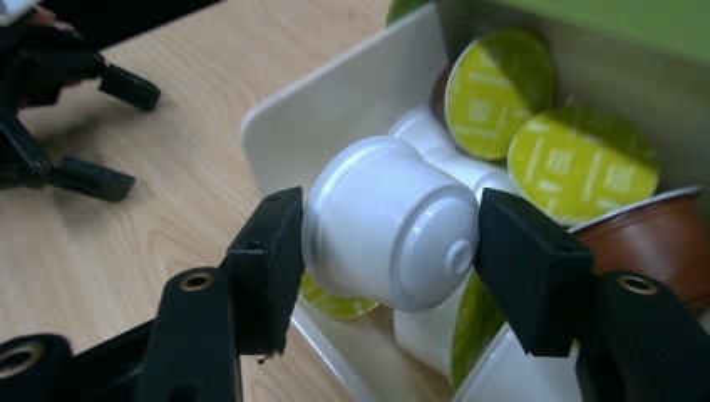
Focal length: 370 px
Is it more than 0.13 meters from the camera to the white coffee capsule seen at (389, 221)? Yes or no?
no

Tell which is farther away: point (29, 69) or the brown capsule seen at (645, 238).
Point (29, 69) is deeper.

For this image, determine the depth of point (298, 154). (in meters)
Its depth is about 0.142 meters.

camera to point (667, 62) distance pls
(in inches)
Looks like 5.0 inches.

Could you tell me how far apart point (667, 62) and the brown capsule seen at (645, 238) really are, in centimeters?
approx 6.8 centimeters

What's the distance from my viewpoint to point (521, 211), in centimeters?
Depth: 8.4 centimeters.

